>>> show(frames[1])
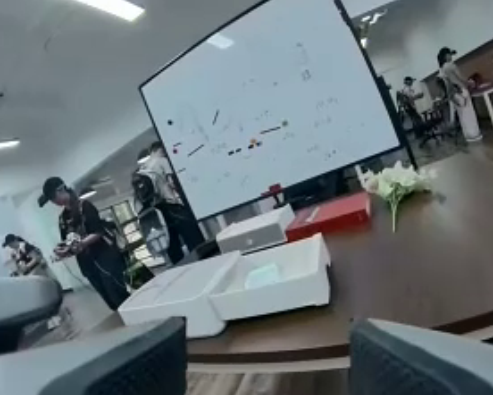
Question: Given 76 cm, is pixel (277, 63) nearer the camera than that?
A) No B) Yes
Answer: A)

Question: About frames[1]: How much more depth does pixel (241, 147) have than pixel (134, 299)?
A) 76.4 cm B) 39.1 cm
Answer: A)

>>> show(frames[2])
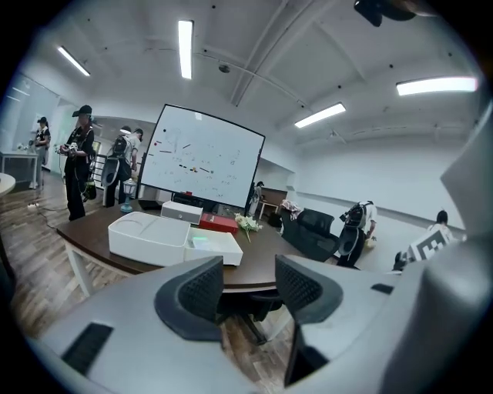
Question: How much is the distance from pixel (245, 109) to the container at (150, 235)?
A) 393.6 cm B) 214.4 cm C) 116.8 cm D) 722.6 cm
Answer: A)

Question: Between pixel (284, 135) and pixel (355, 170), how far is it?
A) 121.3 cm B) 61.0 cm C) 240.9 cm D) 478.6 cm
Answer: C)

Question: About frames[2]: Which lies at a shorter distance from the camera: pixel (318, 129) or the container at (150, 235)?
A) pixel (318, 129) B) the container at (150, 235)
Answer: B)

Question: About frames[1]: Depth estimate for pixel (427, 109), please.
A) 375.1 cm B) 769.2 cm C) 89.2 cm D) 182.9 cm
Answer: A)

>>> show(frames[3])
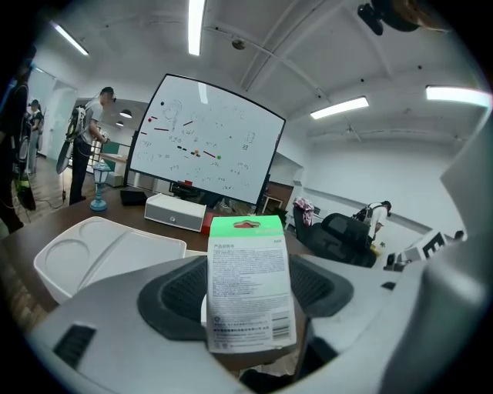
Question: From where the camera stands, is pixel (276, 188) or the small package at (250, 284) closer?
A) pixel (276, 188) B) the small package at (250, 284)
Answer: B)

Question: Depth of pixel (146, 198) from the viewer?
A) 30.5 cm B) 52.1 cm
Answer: B)

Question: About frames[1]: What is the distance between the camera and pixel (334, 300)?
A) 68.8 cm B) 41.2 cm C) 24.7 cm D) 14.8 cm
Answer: B)

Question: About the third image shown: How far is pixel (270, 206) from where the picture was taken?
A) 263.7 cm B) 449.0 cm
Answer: B)

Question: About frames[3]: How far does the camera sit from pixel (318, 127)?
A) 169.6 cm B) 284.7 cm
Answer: B)

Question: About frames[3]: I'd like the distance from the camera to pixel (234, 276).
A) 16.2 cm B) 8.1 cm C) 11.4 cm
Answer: B)

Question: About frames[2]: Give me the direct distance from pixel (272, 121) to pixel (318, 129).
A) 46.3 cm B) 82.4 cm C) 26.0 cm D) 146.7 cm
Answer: D)

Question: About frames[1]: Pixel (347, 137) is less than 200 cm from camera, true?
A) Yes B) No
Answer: A)

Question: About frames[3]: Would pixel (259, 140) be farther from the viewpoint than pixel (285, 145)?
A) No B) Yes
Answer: A)

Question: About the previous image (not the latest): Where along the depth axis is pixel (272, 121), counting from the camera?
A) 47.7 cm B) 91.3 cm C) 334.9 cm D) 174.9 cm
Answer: C)

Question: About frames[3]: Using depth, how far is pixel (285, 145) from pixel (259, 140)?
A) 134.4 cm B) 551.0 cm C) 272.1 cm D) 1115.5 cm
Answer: C)

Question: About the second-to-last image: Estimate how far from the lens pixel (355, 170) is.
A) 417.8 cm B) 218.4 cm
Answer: B)

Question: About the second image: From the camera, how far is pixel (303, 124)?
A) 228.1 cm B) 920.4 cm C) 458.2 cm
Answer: A)

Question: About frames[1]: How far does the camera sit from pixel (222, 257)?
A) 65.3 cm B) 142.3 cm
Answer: A)

